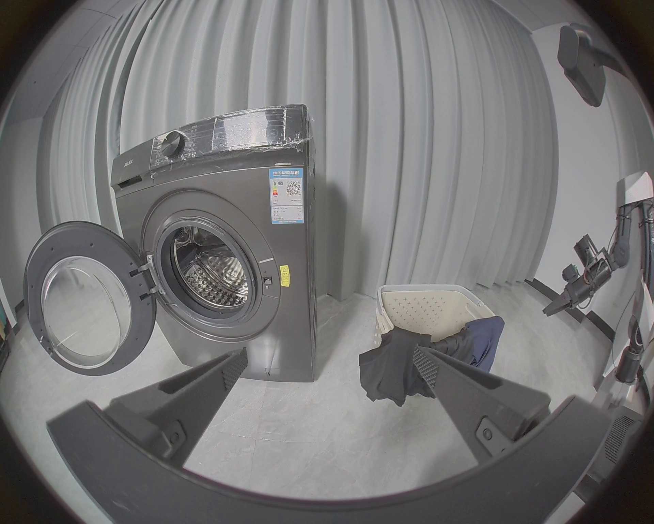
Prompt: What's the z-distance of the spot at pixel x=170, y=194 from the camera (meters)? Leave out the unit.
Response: 0.321

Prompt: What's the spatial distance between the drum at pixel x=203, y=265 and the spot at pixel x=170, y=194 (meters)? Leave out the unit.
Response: 0.459

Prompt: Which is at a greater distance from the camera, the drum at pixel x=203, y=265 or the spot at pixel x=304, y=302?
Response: drum at pixel x=203, y=265

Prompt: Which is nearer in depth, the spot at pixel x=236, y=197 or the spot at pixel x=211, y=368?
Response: spot at pixel x=211, y=368

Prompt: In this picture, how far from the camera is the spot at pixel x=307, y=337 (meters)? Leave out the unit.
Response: 0.483

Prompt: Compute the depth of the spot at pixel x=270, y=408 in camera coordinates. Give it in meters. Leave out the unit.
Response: 0.492

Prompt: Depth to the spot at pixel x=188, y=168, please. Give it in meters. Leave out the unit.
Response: 0.292

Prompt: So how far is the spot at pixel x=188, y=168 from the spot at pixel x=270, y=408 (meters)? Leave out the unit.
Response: 0.750

